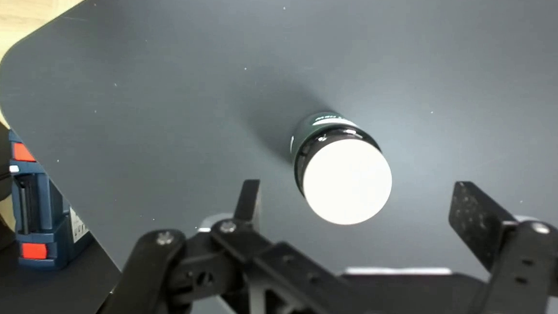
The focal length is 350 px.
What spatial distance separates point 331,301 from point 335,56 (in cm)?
26.5

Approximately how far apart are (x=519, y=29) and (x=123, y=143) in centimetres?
36.8

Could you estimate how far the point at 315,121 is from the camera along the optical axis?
27.7 centimetres

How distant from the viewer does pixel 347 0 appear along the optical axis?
11.73 inches

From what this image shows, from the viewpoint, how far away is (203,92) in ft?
1.040

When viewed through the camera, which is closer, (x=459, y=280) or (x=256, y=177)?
(x=459, y=280)

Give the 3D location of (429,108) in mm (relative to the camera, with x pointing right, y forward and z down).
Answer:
(138, 320, -45)

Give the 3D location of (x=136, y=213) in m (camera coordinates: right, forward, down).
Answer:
(-0.136, 0.346, 0.055)

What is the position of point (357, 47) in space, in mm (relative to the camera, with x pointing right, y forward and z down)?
(69, 307, -96)

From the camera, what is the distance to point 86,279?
85.9 centimetres

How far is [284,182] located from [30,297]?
2.562 feet

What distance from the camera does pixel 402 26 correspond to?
0.303 meters

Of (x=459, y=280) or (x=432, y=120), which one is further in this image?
(x=432, y=120)

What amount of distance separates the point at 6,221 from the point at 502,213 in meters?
1.330

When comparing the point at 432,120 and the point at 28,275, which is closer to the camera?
the point at 432,120

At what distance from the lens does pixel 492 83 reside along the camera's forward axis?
12.38 inches

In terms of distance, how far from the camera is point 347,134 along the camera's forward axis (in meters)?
0.220

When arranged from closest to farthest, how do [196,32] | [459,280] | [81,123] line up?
[459,280]
[196,32]
[81,123]

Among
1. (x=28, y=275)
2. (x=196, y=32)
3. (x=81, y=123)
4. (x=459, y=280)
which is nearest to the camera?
(x=459, y=280)

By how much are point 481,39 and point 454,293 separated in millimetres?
291

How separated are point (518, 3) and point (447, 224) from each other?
20.9 centimetres

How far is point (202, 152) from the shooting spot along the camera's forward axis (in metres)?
0.330

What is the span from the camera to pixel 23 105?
0.322m
